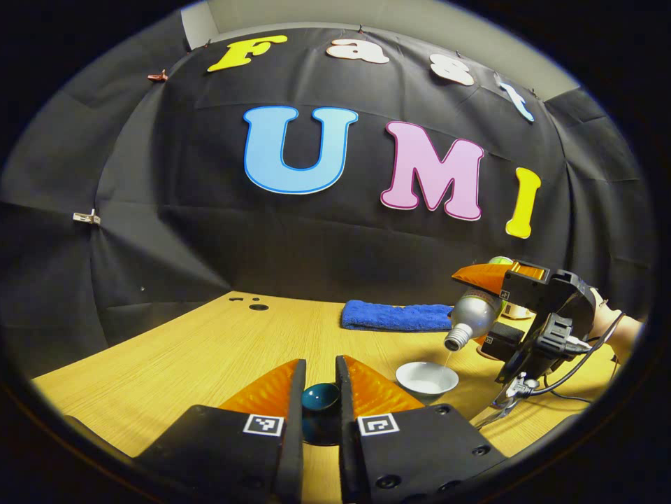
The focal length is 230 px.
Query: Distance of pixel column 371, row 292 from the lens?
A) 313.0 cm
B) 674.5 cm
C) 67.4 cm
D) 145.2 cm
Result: C
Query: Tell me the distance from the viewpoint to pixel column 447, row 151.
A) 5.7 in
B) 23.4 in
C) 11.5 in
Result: B
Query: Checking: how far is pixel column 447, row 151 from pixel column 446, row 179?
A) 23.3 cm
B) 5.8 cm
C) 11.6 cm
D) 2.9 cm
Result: C
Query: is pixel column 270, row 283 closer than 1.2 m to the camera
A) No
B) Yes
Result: B
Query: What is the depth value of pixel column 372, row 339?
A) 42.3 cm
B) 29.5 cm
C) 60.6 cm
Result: A
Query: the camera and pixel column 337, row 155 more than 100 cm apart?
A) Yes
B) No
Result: B
